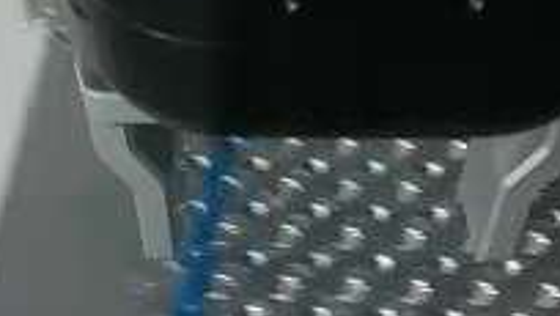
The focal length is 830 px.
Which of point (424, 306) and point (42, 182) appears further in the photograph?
point (42, 182)

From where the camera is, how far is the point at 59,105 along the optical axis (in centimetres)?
30.0

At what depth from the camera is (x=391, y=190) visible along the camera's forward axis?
0.922 feet

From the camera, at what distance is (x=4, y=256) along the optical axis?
0.836ft

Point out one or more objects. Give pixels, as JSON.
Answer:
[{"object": "blue cable", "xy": [207, 243]}]

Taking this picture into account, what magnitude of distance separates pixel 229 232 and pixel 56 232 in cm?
5.5

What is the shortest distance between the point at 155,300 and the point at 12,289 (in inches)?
1.68

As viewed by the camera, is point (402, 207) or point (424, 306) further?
point (402, 207)

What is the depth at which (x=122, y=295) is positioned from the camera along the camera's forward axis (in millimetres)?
248

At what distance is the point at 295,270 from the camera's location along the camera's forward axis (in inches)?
10.10

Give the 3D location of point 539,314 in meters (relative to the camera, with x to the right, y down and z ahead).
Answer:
(0.078, 0.047, 0.251)

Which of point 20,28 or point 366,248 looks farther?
point 20,28

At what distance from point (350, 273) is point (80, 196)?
91mm

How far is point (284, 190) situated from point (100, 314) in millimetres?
74

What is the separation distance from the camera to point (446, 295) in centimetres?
25.4

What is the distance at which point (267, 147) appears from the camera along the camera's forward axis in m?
0.291

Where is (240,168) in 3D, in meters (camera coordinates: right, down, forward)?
(-0.014, 0.004, 0.284)

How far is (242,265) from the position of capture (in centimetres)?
25.9
